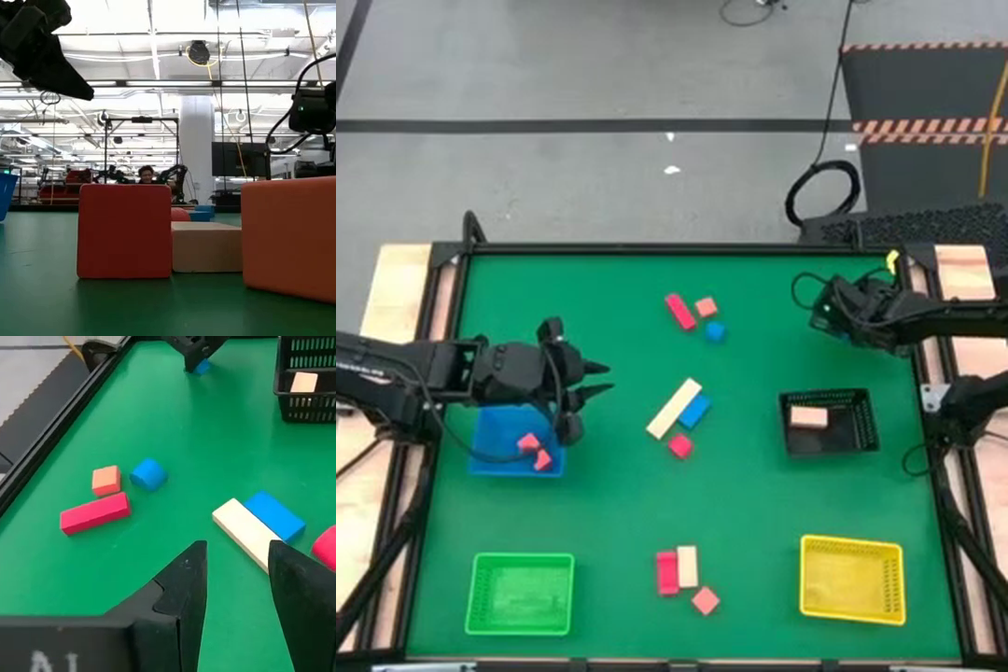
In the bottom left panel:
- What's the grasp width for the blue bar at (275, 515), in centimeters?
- around 2.7 cm
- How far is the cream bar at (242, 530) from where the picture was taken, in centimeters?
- around 29.0 cm
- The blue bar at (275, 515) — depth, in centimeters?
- around 29.7 cm
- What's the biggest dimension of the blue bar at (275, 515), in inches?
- around 2.4 in
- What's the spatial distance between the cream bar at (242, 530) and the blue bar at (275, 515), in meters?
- around 0.037 m
